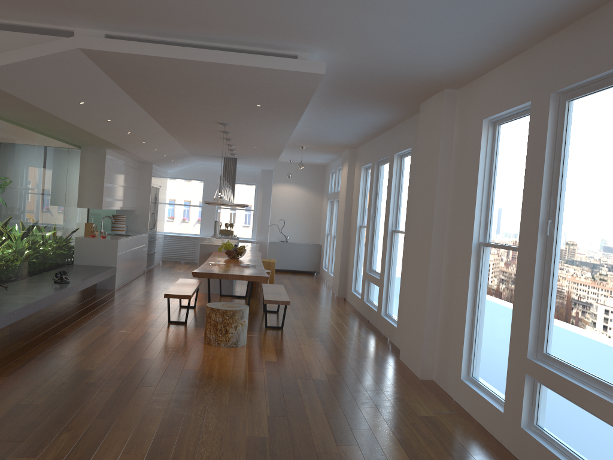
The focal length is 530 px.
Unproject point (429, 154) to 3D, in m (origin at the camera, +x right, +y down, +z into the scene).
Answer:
(1.20, -0.73, 5.17)

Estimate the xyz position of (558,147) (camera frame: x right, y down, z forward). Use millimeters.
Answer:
(1571, -512, 3305)

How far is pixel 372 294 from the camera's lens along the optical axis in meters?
7.90

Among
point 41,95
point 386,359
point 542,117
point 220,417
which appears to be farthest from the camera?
point 386,359

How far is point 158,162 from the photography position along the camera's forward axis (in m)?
11.0

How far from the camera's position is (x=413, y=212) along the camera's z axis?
5550 millimetres

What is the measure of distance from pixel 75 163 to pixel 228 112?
366 centimetres

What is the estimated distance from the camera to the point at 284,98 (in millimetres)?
4986

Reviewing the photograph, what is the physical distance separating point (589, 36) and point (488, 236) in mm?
1749

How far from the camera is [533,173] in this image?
3.47 meters

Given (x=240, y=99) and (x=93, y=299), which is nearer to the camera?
(x=240, y=99)

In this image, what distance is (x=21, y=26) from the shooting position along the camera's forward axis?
394cm

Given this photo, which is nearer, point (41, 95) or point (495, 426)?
point (495, 426)

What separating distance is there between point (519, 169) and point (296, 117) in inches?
109

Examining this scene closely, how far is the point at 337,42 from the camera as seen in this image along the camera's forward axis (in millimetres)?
3814

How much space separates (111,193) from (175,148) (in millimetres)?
1424

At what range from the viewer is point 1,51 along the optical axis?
3893 mm

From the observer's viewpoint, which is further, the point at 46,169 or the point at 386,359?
the point at 46,169

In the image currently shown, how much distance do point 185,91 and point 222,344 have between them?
2.58 meters

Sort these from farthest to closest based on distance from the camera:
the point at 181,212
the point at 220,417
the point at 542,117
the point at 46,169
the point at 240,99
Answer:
the point at 181,212 > the point at 46,169 > the point at 240,99 > the point at 220,417 > the point at 542,117

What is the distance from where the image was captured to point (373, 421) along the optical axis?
385 cm

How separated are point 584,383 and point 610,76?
1.66m

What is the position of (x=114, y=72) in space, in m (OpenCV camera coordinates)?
(-1.62, -1.33, 4.47)
